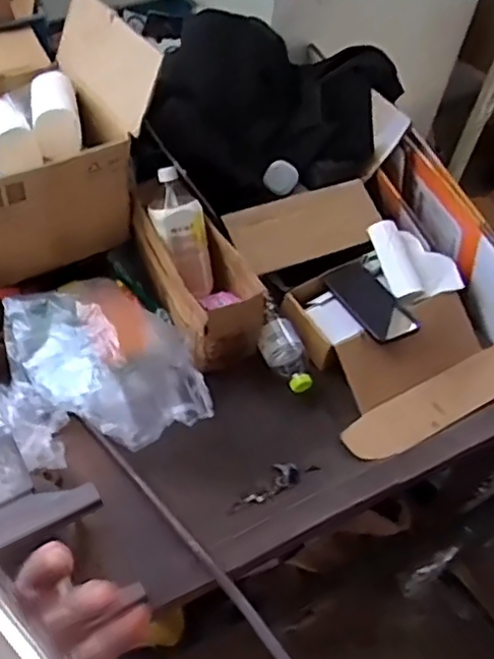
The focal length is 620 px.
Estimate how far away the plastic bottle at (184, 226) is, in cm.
98.9
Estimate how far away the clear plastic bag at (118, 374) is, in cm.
91.3
